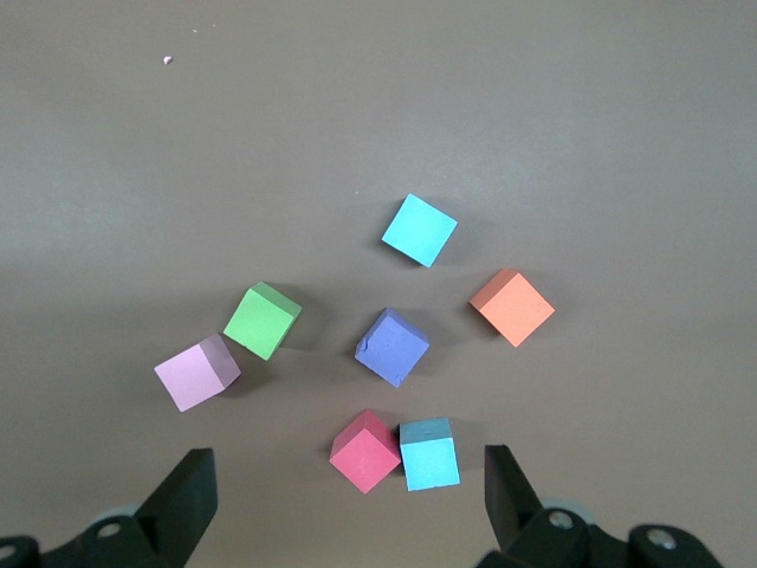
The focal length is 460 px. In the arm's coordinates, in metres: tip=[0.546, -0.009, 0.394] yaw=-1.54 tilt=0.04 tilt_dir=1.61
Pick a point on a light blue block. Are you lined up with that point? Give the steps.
Light blue block: pixel (419, 231)
Spot straight below the gripper: (381, 296)
Offset right in the image ≈ 0.043 m
Offset up in the image ≈ 0.079 m
Image right, in the arm's axes = (cos(yaw), sin(yaw)) = (cos(-1.54), sin(-1.54)) = (0.031, -1.000)
Image up, in the arm's axes = (-sin(yaw), cos(yaw)) = (1.000, 0.031)
Move = offset right · image right + offset up · image up = 0.043 · (0.031, -1.000) + 0.079 · (1.000, 0.031) = (0.080, -0.041) m
Goal = tip + move = (0.546, -0.009) + (0.080, -0.041) = (0.626, -0.050) m
Distance to move = √(0.080² + (-0.041)²) = 0.090 m
Lined up (within 0.02 m)? 0.090 ≥ 0.02, so no
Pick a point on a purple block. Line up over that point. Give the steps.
Purple block: pixel (393, 346)
Spot straight below the gripper: (381, 296)
Offset right in the image ≈ 0.015 m
Offset up in the image ≈ -0.047 m
Image right, in the arm's axes = (cos(yaw), sin(yaw)) = (cos(-1.54), sin(-1.54)) = (0.031, -1.000)
Image up, in the arm's axes = (-sin(yaw), cos(yaw)) = (1.000, 0.031)
Move = offset right · image right + offset up · image up = 0.015 · (0.031, -1.000) + (-0.047) · (1.000, 0.031) = (-0.047, -0.016) m
Goal = tip + move = (0.546, -0.009) + (-0.047, -0.016) = (0.499, -0.025) m
Distance to move = √((-0.047)² + (-0.016)²) = 0.050 m
Already lined up (within 0.02 m)? 0.050 ≥ 0.02, so no
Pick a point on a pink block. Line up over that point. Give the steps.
Pink block: pixel (204, 369)
Spot straight below the gripper: (381, 296)
Offset right in the image ≈ -0.197 m
Offset up in the image ≈ -0.071 m
Image right, in the arm's axes = (cos(yaw), sin(yaw)) = (cos(-1.54), sin(-1.54)) = (0.031, -1.000)
Image up, in the arm's axes = (-sin(yaw), cos(yaw)) = (1.000, 0.031)
Move = offset right · image right + offset up · image up = -0.197 · (0.031, -1.000) + (-0.071) · (1.000, 0.031) = (-0.077, 0.195) m
Goal = tip + move = (0.546, -0.009) + (-0.077, 0.195) = (0.469, 0.186) m
Distance to move = √((-0.077)² + 0.195²) = 0.210 m
Already lined up (within 0.02 m)? 0.210 ≥ 0.02, so no
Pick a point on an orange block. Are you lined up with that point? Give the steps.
Orange block: pixel (509, 301)
Spot straight below the gripper: (381, 296)
Offset right in the image ≈ 0.140 m
Offset up in the image ≈ 0.003 m
Image right, in the arm's axes = (cos(yaw), sin(yaw)) = (cos(-1.54), sin(-1.54)) = (0.031, -1.000)
Image up, in the arm's axes = (-sin(yaw), cos(yaw)) = (1.000, 0.031)
Move = offset right · image right + offset up · image up = 0.140 · (0.031, -1.000) + 0.003 · (1.000, 0.031) = (0.007, -0.140) m
Goal = tip + move = (0.546, -0.009) + (0.007, -0.140) = (0.553, -0.149) m
Distance to move = √(0.007² + (-0.140)²) = 0.140 m
Lined up (within 0.02 m)? 0.140 ≥ 0.02, so no
